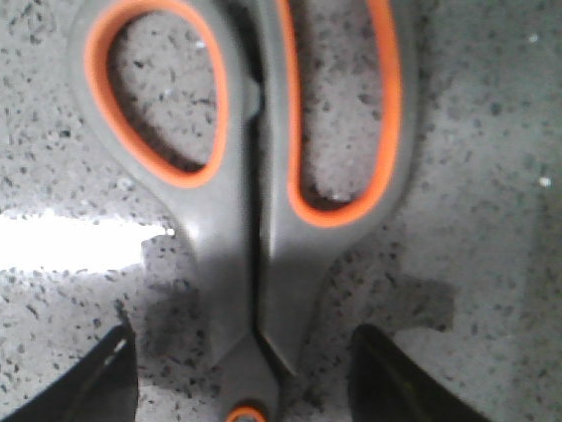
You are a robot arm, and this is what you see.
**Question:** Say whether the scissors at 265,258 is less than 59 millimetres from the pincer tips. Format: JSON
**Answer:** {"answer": true}

